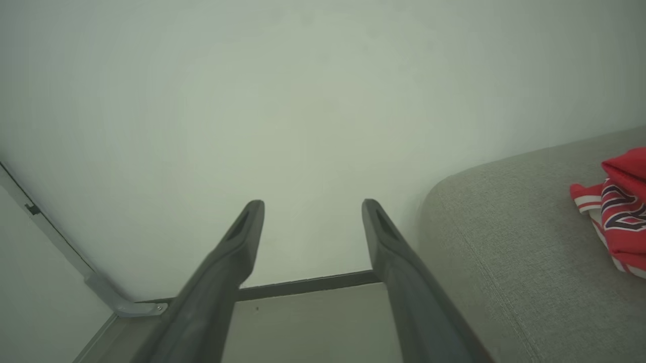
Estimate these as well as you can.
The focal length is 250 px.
Can you tell how far the point at x=415, y=137 is from the camera? Tell me briefly.
Maybe 48.6 centimeters.
Can you tell how far the point at x=95, y=304 is from the camera? Tell me briefly.
Maybe 76.1 centimeters.
Can you tell how far the point at x=582, y=278 is from the camera? Tell me briefly.
Maybe 21.3 centimeters.
Can you tell how far the point at x=598, y=152 is from the camera? Tell me briefly.
Maybe 35.3 centimeters.
Can you tell how far the point at x=578, y=118 is from the camera? Tell me briefly.
Maybe 43.3 centimeters.
Can you tell how far the point at x=238, y=249 is from the camera? Tell me briefly.
Maybe 8.6 centimeters.
